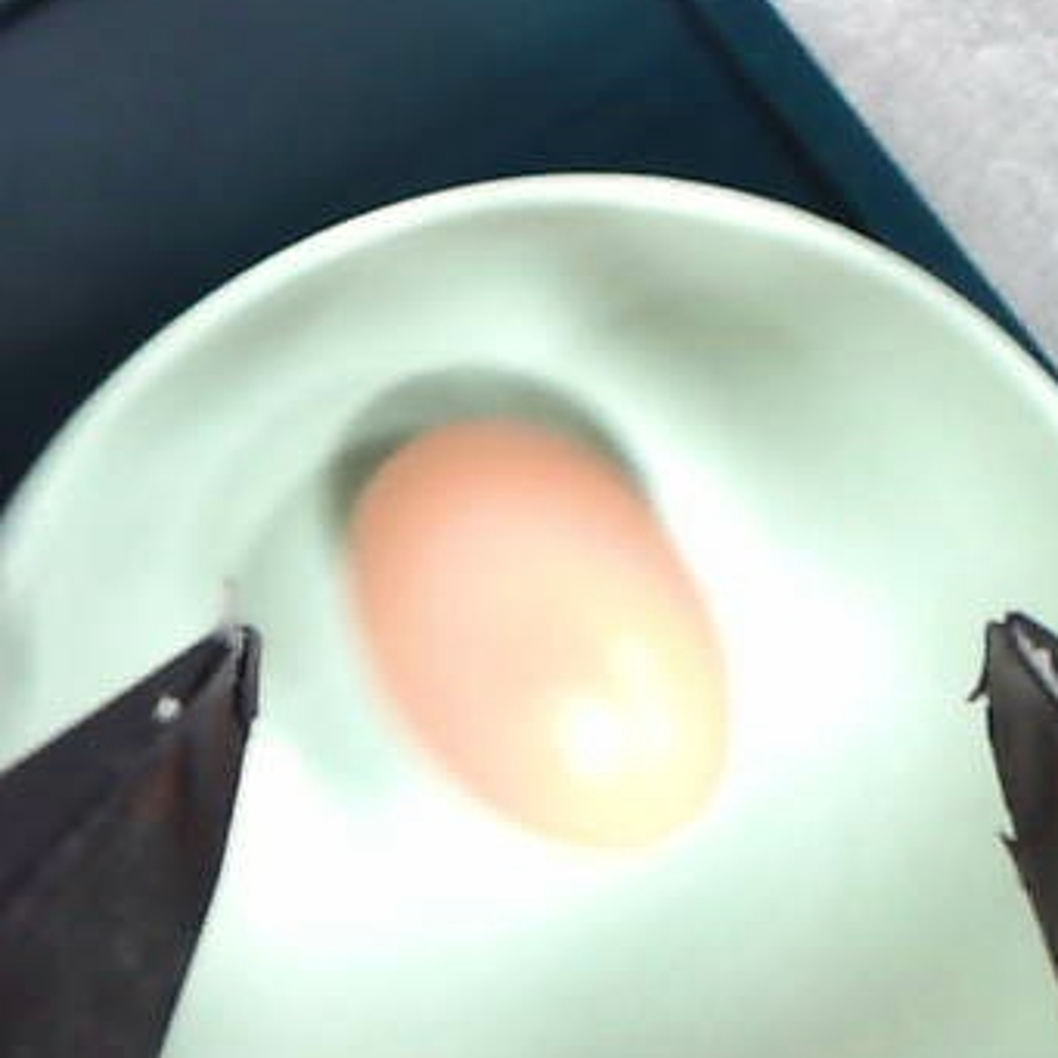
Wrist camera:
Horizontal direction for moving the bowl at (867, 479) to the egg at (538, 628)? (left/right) left
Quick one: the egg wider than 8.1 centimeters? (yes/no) No
